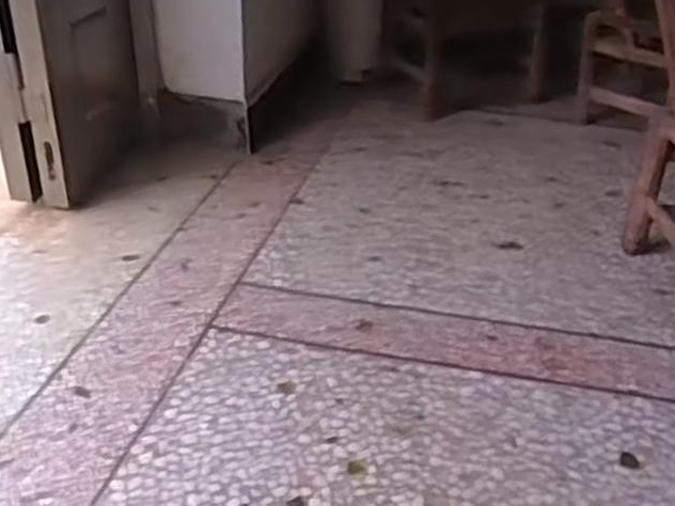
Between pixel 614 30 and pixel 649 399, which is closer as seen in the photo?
pixel 649 399

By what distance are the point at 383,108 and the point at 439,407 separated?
1.40 meters

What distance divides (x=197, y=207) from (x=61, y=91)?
1.133 feet

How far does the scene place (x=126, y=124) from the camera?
1.94 m

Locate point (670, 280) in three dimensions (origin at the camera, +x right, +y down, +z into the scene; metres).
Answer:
(0.640, 0.053, 1.582)

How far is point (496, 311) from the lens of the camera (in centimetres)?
148.9

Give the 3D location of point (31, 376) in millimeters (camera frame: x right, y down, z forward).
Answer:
(-462, 186, 1321)

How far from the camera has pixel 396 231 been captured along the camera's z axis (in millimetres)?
1722

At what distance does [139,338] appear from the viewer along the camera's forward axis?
4.611 ft

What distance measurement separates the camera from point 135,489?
1120 mm

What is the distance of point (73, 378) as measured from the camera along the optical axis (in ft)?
4.33

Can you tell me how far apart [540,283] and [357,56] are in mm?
1099

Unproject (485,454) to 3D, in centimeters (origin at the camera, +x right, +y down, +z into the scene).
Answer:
(20.9, 28.3, 118.2)

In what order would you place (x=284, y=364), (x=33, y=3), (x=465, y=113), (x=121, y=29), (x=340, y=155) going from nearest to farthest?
(x=284, y=364)
(x=33, y=3)
(x=121, y=29)
(x=340, y=155)
(x=465, y=113)

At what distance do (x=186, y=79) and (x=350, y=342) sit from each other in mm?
892

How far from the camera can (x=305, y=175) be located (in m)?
1.93

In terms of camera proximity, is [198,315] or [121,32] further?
[121,32]

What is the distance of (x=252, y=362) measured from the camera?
4.440ft

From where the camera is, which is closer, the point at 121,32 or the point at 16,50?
the point at 16,50

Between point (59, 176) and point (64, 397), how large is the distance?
1.981ft

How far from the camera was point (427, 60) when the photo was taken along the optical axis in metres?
2.26

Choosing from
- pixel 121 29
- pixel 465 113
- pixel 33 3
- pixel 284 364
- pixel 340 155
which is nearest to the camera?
pixel 284 364

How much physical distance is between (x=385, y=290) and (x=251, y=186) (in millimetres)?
478
